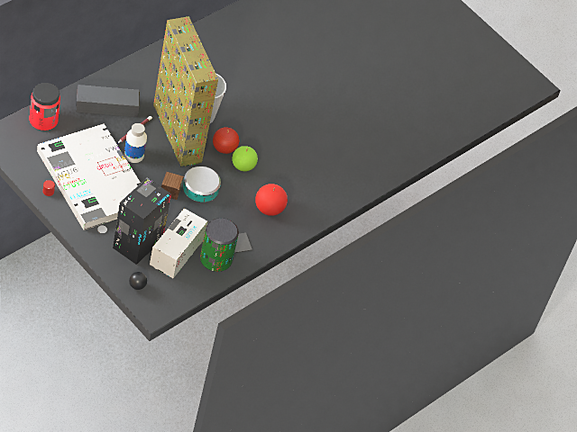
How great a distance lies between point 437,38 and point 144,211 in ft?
3.554

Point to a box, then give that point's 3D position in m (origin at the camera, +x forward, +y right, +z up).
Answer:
(185, 91), at (4.375, -0.233, 0.282)

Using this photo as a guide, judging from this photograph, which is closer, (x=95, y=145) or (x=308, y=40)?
(x=95, y=145)

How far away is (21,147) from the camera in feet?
14.703

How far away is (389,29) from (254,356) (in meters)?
1.145

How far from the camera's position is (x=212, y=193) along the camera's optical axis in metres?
4.448

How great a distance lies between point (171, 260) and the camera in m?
4.276

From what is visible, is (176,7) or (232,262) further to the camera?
(176,7)

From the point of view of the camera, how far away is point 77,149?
14.670 ft

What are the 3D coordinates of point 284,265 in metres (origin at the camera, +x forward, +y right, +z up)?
(5.463, -0.011, -0.141)

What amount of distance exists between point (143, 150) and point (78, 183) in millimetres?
179

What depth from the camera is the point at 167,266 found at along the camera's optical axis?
4.301 metres

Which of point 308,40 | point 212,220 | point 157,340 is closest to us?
point 212,220

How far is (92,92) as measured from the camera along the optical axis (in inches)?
179.65

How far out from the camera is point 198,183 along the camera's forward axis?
14.618 feet

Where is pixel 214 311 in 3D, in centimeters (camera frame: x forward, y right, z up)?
(532.7, -20.5, -26.4)

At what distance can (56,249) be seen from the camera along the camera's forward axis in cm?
537.0

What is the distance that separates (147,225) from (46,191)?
0.296 metres
